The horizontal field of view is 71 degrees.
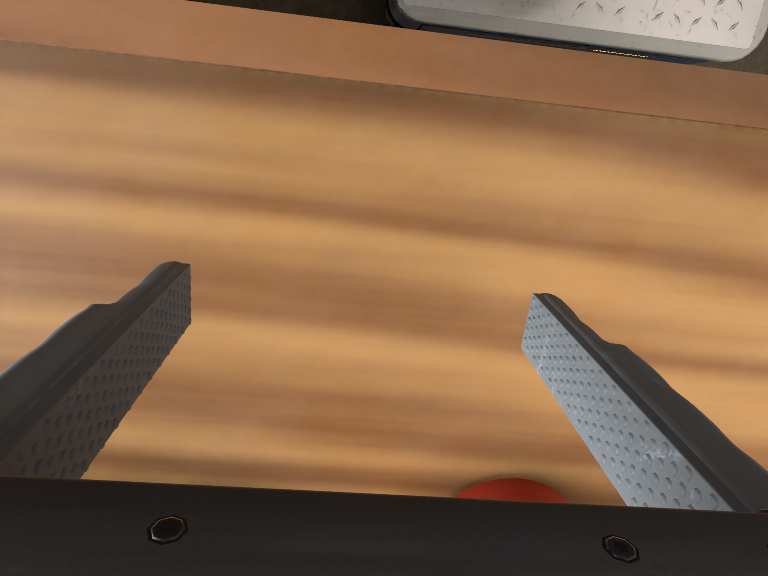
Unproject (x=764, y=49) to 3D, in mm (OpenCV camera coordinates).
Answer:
(726, -455, 1031)

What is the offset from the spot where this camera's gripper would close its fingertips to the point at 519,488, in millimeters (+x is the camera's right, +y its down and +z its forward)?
(82, 102, 87)

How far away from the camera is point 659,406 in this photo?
13.2 cm

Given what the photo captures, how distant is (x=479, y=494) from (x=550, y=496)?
3.9 cm

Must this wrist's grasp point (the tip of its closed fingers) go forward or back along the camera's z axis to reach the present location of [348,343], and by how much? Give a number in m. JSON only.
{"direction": "forward", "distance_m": 0.065}

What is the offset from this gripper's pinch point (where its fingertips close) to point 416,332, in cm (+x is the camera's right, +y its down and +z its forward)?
(2.4, 1.5, 6.5)

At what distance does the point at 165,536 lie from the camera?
0.07 m

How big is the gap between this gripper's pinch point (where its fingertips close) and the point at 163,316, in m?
0.07

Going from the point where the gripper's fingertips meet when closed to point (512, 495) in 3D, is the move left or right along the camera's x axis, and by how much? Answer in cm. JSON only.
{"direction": "right", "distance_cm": 7.7}

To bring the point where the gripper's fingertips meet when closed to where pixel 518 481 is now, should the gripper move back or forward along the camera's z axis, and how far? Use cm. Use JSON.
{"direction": "forward", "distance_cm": 9.2}

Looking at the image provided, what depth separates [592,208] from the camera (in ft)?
0.84

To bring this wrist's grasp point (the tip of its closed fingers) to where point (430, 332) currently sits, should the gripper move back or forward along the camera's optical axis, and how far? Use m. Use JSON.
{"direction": "forward", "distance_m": 0.065}

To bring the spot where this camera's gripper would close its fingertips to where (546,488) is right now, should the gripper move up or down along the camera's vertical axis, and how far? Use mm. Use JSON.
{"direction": "down", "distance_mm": 105}

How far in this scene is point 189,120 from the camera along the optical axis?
23.3cm

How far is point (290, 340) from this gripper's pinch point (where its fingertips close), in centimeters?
7.6

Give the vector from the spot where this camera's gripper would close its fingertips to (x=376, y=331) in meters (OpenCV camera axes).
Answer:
(0.004, 0.014, 0.063)

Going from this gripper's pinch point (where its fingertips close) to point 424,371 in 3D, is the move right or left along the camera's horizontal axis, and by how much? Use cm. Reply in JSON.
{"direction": "right", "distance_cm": 2.9}

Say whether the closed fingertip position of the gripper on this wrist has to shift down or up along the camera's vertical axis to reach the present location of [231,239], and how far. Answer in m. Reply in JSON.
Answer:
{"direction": "up", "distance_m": 0.030}
